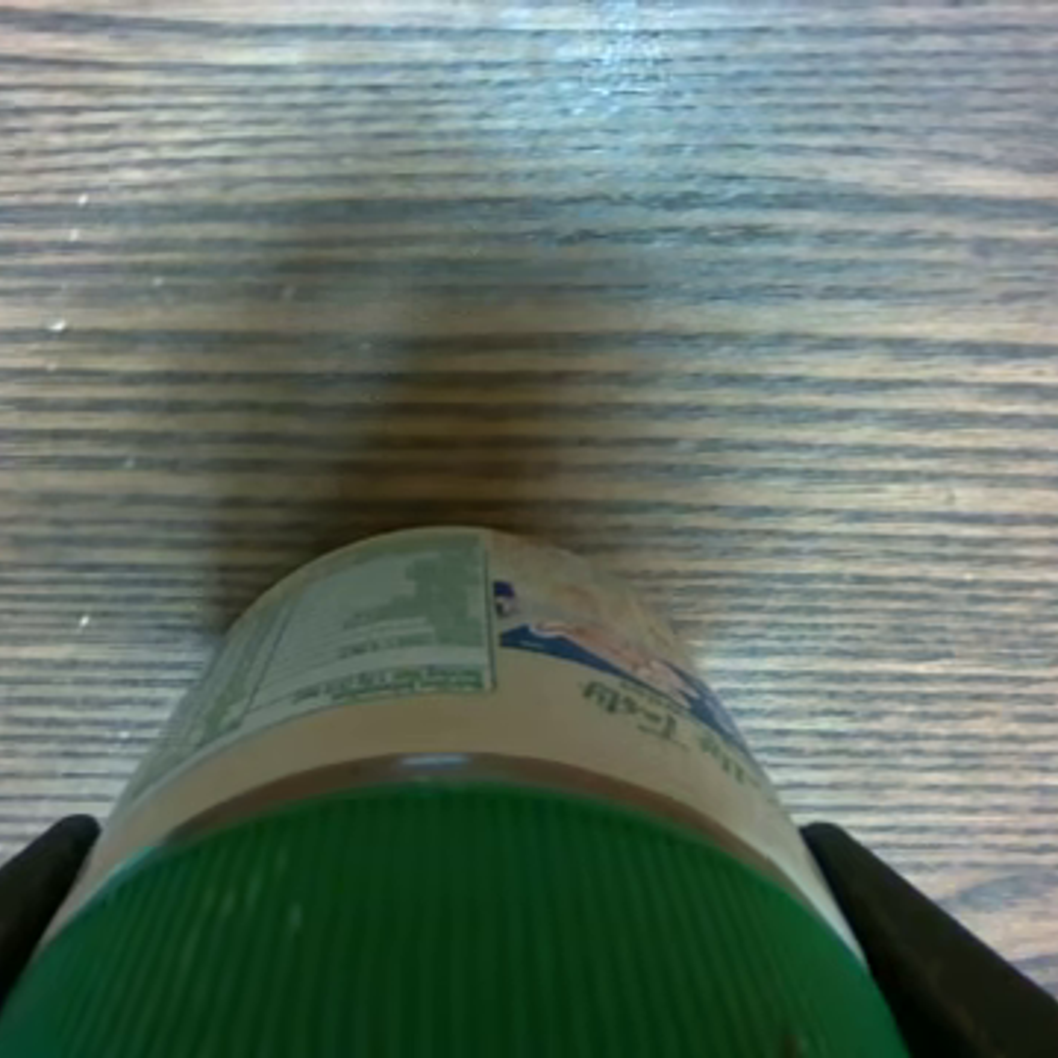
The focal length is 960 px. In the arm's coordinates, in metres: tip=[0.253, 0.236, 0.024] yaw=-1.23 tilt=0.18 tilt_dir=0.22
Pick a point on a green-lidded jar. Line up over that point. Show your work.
Green-lidded jar: pixel (448, 853)
Spot straight below the gripper: (471, 727)
Offset right in the picture ≈ -0.003 m
Offset up in the picture ≈ 0.025 m (measured in the arm's xy plane; from this camera angle, the point appears below the landing spot)
Picture right, in the arm's axes = (cos(yaw), sin(yaw)) = (cos(-1.23), sin(-1.23)) = (0.334, -0.942)
Picture up, in the arm's axes = (-sin(yaw), cos(yaw)) = (0.942, 0.334)
Move = offset right × picture right + offset up × picture up = -0.003 × (0.334, -0.942) + 0.025 × (0.942, 0.334) = (0.023, 0.011) m
Goal = tip + move = (0.253, 0.236) + (0.023, 0.011) = (0.276, 0.247) m
Length of the move = √(0.023² + 0.011²) = 0.025 m
Lined up already (within 0.02 m)? 0.025 ≥ 0.02, so no
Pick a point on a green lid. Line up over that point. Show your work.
Green lid: pixel (409, 915)
Spot straight below the gripper: (471, 727)
Offset right in the picture ≈ -0.004 m
Offset up in the picture ≈ 0.024 m (measured in the arm's xy plane; from this camera angle, the point appears below the landing spot)
Picture right, in the arm's axes = (cos(yaw), sin(yaw)) = (cos(-1.23), sin(-1.23)) = (0.334, -0.942)
Picture up, in the arm's axes = (-sin(yaw), cos(yaw)) = (0.942, 0.334)
Move = offset right × picture right + offset up × picture up = -0.004 × (0.334, -0.942) + 0.024 × (0.942, 0.334) = (0.021, 0.012) m
Goal = tip + move = (0.253, 0.236) + (0.021, 0.012) = (0.274, 0.248) m
Length of the move = √(0.021² + 0.012²) = 0.024 m
Lined up already (within 0.02 m)? 0.024 ≥ 0.02, so no
